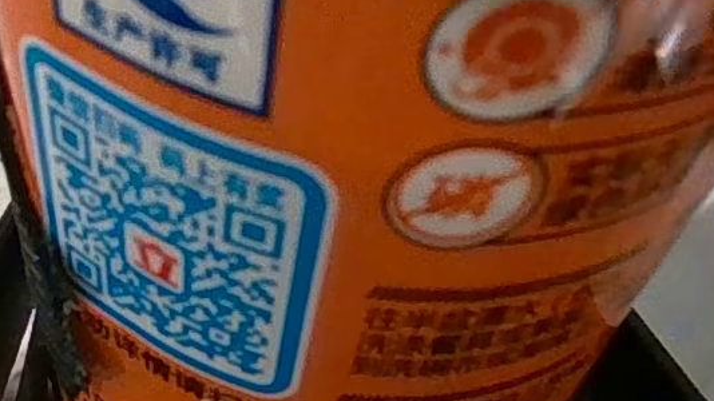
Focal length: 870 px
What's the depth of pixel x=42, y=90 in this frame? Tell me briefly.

I'd say 5.2 cm.

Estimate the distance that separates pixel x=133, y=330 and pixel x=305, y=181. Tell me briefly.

Approximately 2.0 cm.

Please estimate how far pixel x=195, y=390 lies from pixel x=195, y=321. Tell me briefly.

approx 0.8 cm

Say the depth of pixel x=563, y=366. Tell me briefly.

Its depth is about 6.9 cm.

